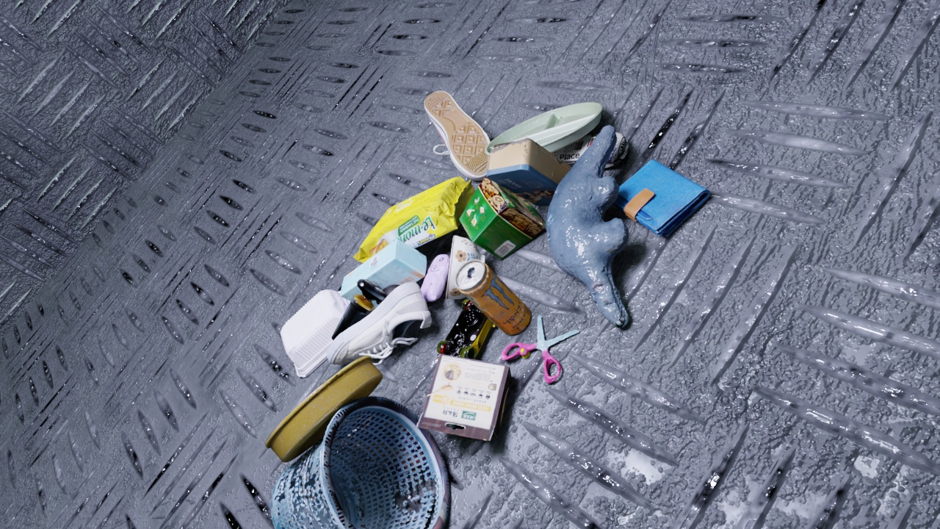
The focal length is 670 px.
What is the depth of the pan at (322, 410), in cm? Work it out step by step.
Endpoints: (274, 452), (373, 364)
Physical span ≈ 21.4 cm
Apparent span = √((373 − 274)² + (452 − 364)²) = 132 px
Depth = focal length × physical span ÷ apparent span = 670 × 21.4 ÷ 132 = 108.6 cm
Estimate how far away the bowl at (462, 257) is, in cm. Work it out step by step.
Endpoints: (465, 237), (455, 299)
Physical span ≈ 11.0 cm
Apparent span = √((465 − 455)² + (299 − 237)²) = 63 px
Depth = focal length × physical span ÷ apparent span = 670 × 11.0 ÷ 63 = 117.0 cm
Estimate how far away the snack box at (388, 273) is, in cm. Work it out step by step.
Endpoints: (341, 284), (426, 259)
Physical span ≈ 17.1 cm
Apparent span = √((426 − 341)² + (284 − 259)²) = 89 px
Depth = focal length × physical span ÷ apparent span = 670 × 17.1 ÷ 89 = 128.7 cm
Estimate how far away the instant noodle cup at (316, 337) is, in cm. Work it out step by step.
Endpoints: (288, 357), (348, 300)
Physical span ≈ 16.9 cm
Apparent span = √((348 − 288)² + (357 − 300)²) = 83 px
Depth = focal length × physical span ÷ apparent span = 670 × 16.9 ÷ 83 = 136.4 cm
